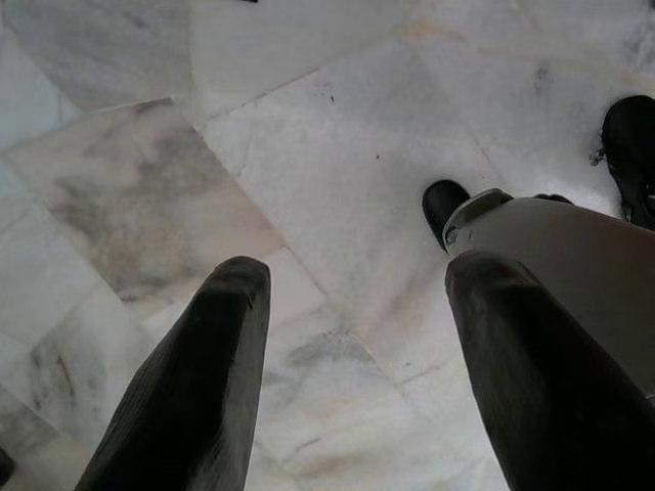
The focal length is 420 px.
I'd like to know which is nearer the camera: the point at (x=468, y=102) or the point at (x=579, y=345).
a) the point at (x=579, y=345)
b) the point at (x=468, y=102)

a

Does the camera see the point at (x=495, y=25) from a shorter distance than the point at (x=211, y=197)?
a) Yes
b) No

a

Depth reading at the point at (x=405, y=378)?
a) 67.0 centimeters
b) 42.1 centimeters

a

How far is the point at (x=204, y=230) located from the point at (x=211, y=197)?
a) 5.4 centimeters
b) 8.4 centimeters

a

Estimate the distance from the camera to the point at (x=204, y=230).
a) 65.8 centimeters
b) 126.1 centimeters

a

